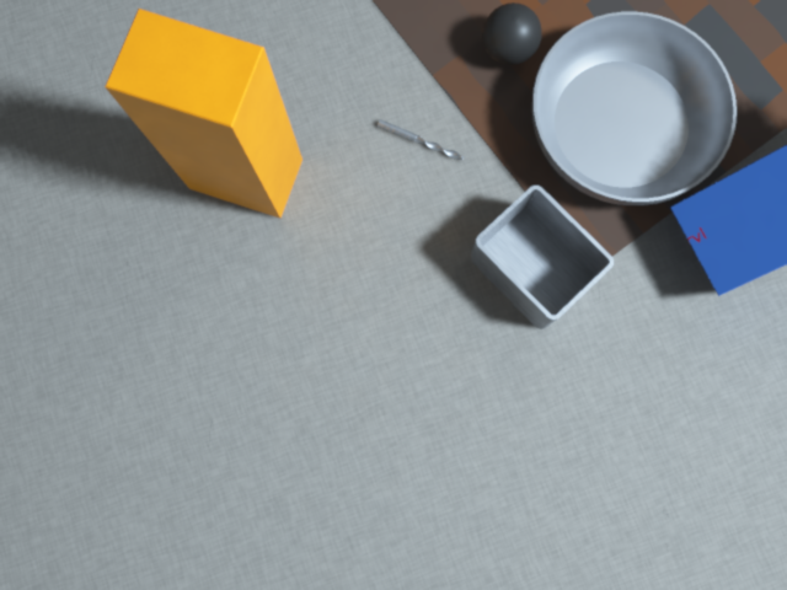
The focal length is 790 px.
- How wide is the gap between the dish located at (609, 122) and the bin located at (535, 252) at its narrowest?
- Approximately 2 cm
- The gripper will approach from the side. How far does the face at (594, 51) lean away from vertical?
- Approximately 48°
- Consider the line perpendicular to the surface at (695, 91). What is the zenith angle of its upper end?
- Approximately 42°
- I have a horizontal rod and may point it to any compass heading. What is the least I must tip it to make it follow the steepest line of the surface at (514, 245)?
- Approximately 0°
